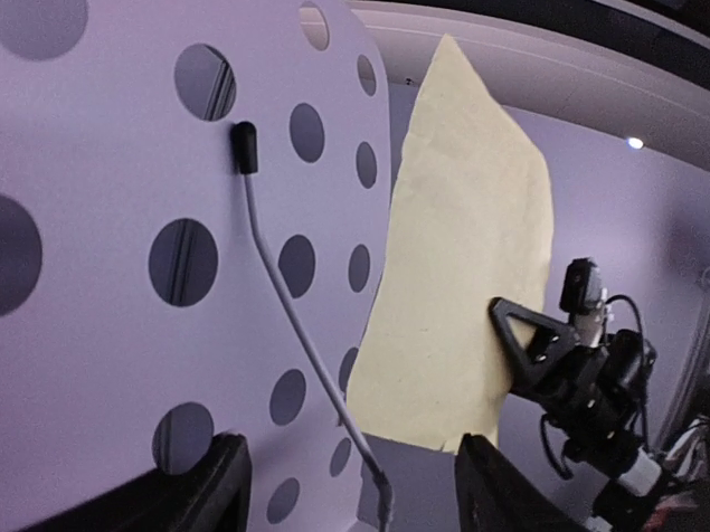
viewer distance to the spot at pixel 49,302 (centimetres) ... 5.3
d(the spot at pixel 276,133, the spot at pixel 229,495) (centimetres) ... 9.8
distance from camera to the spot at pixel 538,366 (centimetres) ... 27.3
viewer distance to the spot at pixel 229,495 (centimetres) ... 7.9
distance camera to the spot at pixel 604,86 (centimetres) ... 189.4
the spot at pixel 276,133 z-depth (centimetres) ... 10.3
nearer the camera, the spot at pixel 606,419 or the spot at pixel 571,84 ... spot at pixel 606,419
point-to-point distance the spot at pixel 538,366–the spot at pixel 606,419 (centimetres) ... 11.2
